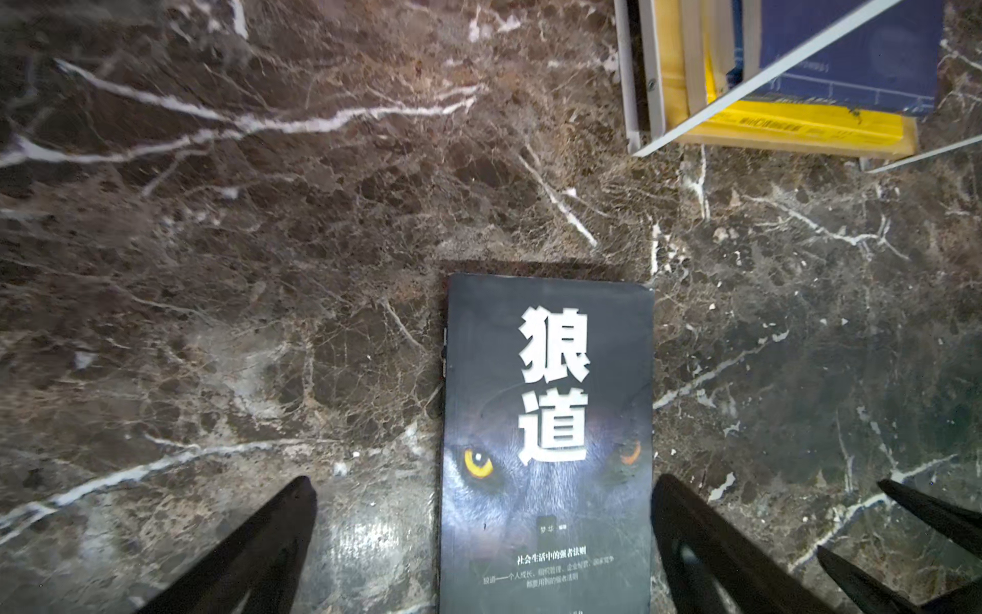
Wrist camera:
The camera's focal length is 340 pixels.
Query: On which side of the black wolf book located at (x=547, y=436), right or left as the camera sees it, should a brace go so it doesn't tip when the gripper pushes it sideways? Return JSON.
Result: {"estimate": "right"}
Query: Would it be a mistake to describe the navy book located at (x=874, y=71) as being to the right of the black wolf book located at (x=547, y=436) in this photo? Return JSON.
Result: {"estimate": "no"}
